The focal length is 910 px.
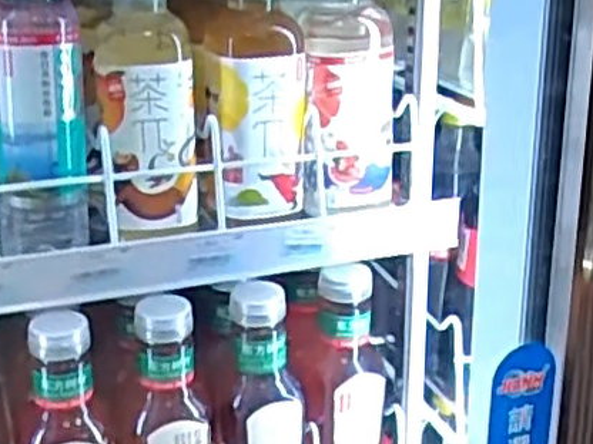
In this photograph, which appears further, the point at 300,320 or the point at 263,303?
the point at 300,320

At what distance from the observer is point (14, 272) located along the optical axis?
1.775ft

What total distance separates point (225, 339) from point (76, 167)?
221 mm

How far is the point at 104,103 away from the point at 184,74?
0.055 m

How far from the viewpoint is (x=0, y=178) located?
552mm

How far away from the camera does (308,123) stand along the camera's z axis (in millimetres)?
638

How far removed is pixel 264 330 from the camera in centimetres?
66.1

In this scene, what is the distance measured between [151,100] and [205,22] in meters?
0.086

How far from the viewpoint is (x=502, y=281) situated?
70.9cm

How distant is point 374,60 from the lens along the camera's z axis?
62.9 cm

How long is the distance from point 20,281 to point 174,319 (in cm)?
12.8

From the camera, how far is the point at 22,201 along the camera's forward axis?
55.3cm

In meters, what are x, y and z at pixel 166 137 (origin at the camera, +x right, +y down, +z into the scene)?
(-0.085, -0.055, 0.588)

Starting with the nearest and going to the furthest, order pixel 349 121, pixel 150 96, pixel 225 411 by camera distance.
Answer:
pixel 150 96, pixel 349 121, pixel 225 411

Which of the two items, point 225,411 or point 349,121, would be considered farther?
point 225,411

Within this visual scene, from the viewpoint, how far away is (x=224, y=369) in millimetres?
714

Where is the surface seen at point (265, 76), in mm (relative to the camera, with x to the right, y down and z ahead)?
(-20, -96, 592)

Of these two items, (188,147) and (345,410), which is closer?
(188,147)

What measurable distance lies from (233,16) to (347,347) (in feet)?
0.890

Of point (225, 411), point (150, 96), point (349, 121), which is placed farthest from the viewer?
point (225, 411)

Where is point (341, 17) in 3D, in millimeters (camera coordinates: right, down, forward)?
(31, -143, 637)

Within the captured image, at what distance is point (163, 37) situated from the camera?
0.620 metres
